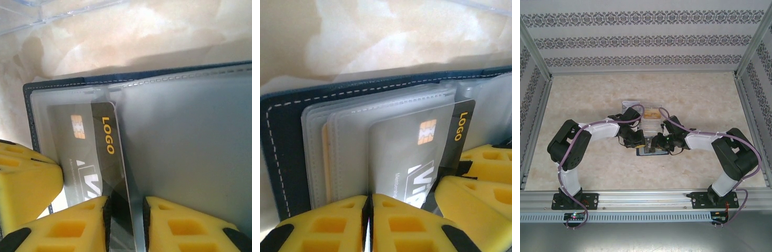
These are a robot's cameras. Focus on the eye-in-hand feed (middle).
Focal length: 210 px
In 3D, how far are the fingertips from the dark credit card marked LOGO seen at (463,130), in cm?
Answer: approximately 5.7 cm
